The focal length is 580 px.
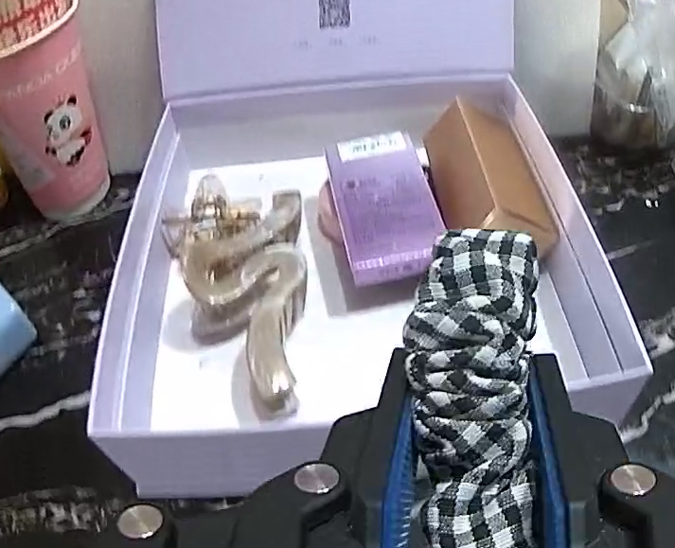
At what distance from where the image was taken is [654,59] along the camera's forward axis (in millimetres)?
302

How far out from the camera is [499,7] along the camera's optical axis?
1.059 feet

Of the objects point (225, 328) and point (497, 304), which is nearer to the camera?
point (497, 304)

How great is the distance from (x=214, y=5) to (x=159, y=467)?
0.846 feet

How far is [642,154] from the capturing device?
371 mm

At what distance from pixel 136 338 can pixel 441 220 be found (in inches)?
6.68

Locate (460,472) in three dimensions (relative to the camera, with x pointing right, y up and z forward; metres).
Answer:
(0.020, -0.035, 0.096)

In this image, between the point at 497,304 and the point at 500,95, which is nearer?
the point at 497,304

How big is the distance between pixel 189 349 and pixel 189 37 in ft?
0.61

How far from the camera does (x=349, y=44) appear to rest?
334 millimetres

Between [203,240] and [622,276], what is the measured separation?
0.776 ft

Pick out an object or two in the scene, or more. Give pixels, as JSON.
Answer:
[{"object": "black-and-white checked hair tie", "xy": [471, 336]}]

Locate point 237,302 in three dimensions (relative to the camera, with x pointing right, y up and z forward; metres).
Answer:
(-0.048, -0.014, 0.275)

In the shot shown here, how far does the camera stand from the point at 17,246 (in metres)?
0.36

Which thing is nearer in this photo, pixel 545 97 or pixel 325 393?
pixel 325 393

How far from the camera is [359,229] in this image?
0.29 meters

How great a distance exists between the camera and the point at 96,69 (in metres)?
0.35

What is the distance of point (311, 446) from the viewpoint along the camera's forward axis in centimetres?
21.5
